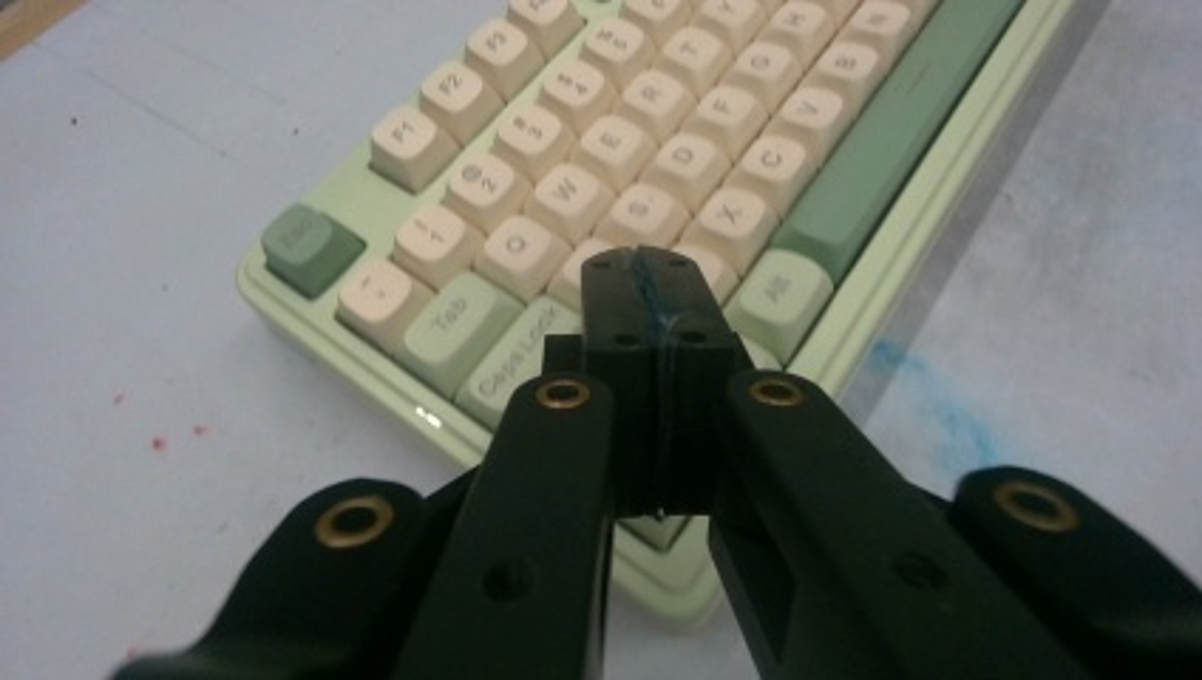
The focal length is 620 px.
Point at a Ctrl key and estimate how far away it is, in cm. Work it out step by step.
Position in the image: (310, 247)
Endpoints: (280, 279), (329, 220)
Span in pixels = sqrt((329 - 280)^2 + (279 - 220)^2) = 77 px
Actual span ≈ 1.9 cm
Distance from the camera = focal length * actual span / span in pixels = 620 * 1.9 / 77 = 15.3 cm
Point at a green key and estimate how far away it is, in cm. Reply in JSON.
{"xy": [823, 233], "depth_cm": 13.7}
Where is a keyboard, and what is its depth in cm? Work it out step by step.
Position in the image: (752, 134)
Endpoints: (262, 233), (936, 233)
Span in pixels = 936 - 262 = 674 px
Actual span ≈ 16.1 cm
Distance from the camera = focal length * actual span / span in pixels = 620 * 16.1 / 674 = 14.8 cm
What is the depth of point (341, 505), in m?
0.064
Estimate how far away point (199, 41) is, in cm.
26.3
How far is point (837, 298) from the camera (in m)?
0.136
